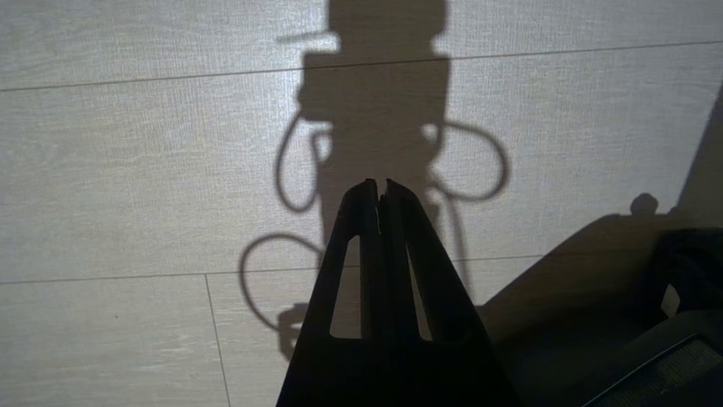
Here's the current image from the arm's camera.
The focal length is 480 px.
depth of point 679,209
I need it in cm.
48.3 cm
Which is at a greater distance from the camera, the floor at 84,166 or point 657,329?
the floor at 84,166
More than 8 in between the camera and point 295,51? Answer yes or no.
yes
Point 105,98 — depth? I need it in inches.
17.0 in
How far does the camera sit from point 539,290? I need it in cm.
50.7 cm
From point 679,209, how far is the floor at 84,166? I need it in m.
0.582 m
